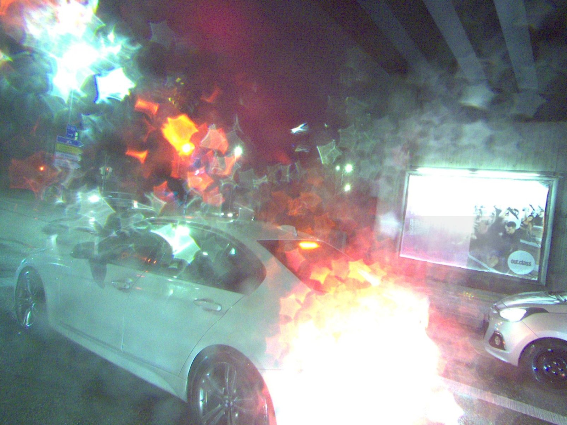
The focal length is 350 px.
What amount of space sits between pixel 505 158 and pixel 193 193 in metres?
9.96

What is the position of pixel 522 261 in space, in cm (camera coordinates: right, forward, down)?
(635, 894, 124)

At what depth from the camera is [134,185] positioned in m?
42.4

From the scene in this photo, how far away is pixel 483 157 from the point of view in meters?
9.70

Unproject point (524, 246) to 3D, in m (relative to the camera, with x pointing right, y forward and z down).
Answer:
(6.37, 8.91, 0.86)

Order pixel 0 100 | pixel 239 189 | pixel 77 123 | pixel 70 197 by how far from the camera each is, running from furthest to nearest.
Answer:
pixel 239 189 → pixel 0 100 → pixel 70 197 → pixel 77 123

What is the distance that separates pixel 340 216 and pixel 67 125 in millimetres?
20845

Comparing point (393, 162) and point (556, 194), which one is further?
point (393, 162)

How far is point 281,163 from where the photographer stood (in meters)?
31.0

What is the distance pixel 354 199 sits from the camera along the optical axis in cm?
1724

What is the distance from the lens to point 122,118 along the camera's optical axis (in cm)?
5717

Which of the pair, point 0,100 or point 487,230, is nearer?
point 487,230

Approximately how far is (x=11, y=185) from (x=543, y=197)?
2081 inches

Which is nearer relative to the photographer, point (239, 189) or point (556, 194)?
point (556, 194)

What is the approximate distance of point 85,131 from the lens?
26.0m

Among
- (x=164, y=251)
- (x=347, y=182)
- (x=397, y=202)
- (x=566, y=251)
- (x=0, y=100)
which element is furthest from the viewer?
(x=0, y=100)

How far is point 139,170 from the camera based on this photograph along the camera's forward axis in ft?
139

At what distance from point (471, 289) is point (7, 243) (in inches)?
474

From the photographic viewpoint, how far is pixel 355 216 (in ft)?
51.0

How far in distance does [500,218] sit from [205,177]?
9581 millimetres

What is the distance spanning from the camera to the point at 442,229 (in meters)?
10.0

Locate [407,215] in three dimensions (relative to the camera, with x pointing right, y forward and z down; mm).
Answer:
(3827, 10582, 98)

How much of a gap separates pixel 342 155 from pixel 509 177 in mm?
30459
